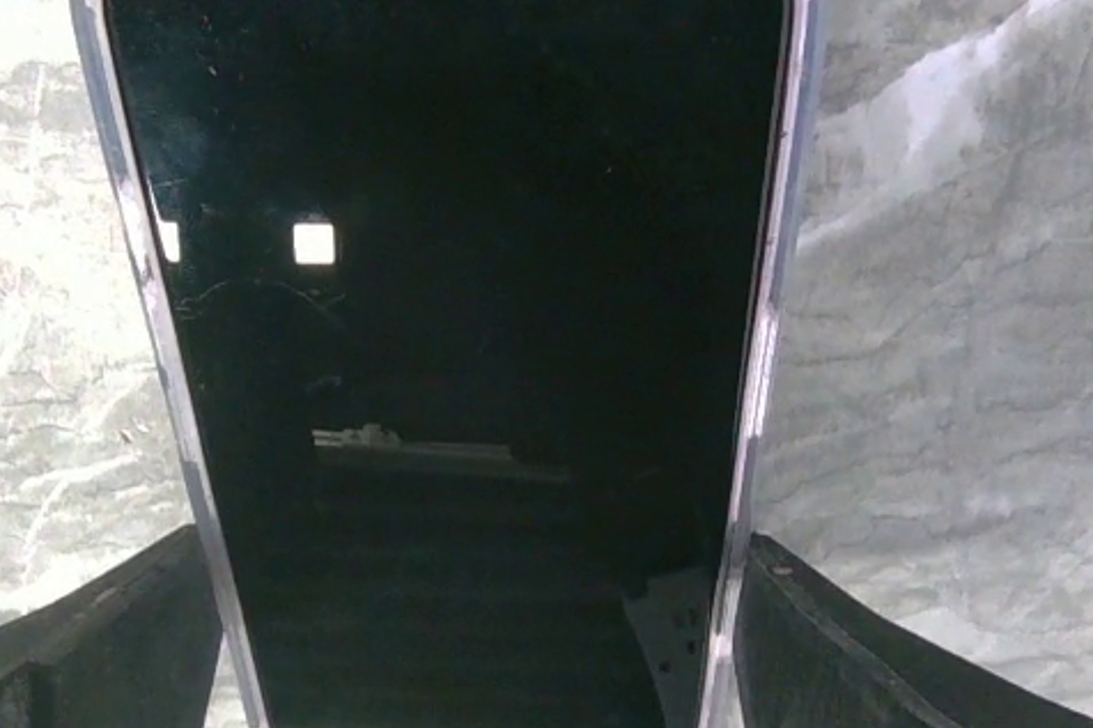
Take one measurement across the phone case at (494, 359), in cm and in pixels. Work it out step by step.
True size ~ 7.5 cm
Edges: (157, 359), (772, 359)
Apparent size = 772 - 157 = 615 px
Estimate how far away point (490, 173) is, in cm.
10.9
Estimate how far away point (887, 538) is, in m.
0.150
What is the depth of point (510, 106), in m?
0.105
